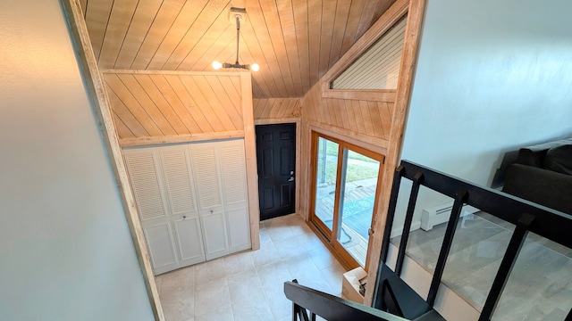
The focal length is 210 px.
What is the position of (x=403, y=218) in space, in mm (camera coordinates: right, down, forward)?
(1046, 513, 1873)

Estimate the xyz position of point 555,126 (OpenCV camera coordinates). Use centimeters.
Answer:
(317, -40, 248)

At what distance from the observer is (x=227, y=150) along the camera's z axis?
3055mm

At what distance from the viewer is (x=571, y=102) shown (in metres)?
2.43

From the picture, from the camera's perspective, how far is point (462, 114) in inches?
70.1

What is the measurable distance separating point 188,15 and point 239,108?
1254 mm

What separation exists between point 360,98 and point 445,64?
0.99 m

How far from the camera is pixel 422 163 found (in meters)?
1.76

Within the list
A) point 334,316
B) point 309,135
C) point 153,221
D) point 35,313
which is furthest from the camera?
point 309,135

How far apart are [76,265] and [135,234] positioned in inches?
24.0

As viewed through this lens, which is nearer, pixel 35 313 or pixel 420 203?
pixel 35 313

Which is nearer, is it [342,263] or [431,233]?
[431,233]

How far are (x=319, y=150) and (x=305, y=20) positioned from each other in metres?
2.13

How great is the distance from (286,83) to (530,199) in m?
3.10

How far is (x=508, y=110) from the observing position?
2029 mm

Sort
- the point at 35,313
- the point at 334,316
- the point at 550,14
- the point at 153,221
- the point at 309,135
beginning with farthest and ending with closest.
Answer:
the point at 309,135
the point at 153,221
the point at 550,14
the point at 334,316
the point at 35,313

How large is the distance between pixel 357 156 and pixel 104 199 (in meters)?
2.67

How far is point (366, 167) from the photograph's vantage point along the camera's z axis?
9.14 ft

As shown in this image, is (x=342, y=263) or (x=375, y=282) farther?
(x=342, y=263)

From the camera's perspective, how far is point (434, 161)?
1.80m

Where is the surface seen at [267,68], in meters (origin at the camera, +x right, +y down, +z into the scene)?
(-0.24, -1.23, 2.81)

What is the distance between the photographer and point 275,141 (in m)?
4.06

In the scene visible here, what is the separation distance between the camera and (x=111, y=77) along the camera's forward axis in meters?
2.36
